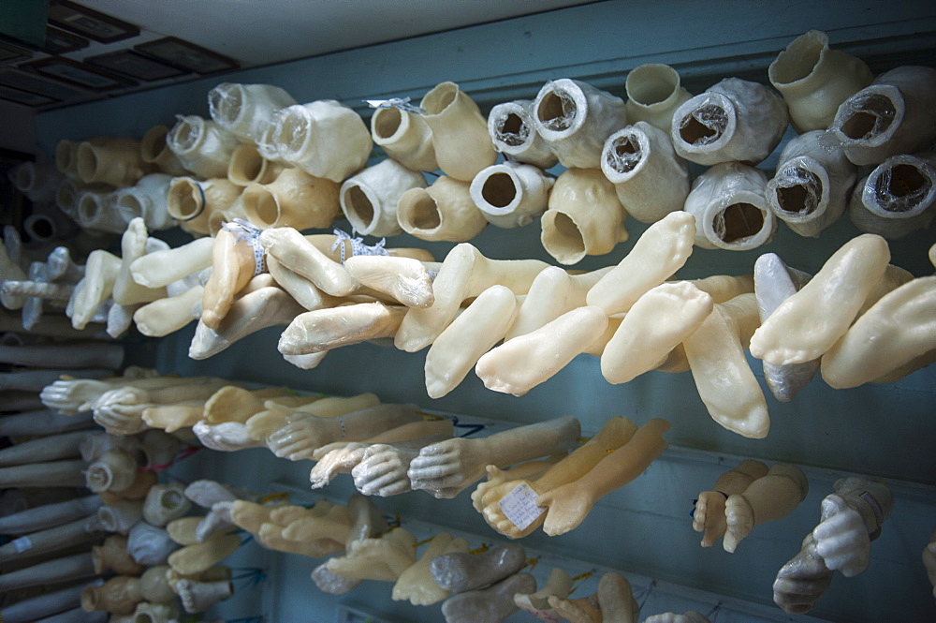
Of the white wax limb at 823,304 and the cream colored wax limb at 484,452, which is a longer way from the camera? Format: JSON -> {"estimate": "cream colored wax limb"}
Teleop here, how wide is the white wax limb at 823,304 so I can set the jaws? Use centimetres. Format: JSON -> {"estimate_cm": 8.3}
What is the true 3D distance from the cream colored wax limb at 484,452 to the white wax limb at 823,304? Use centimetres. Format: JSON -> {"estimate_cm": 70.0}
